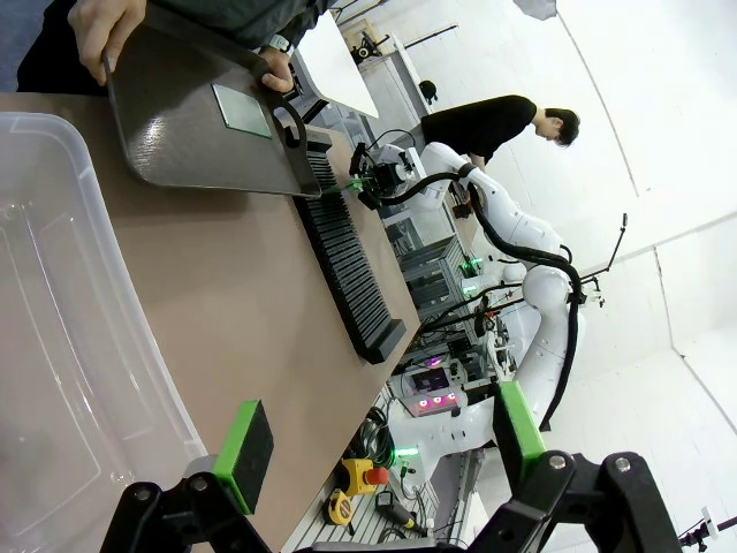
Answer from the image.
[request] Which one is farther, camera-wise: point <198, 60> or point <612, 76>?
[reply] point <612, 76>
[request] Which one is farther, camera-wise: point <434, 89> or point <386, 501>?
[reply] point <434, 89>
[request] Which one is farther, camera-wise: point <45, 300> or point <299, 376>?
[reply] point <299, 376>
[request] Any idea how far point <386, 501> is from point <612, 76>? (in centimeters)
[reply] 366.9 cm
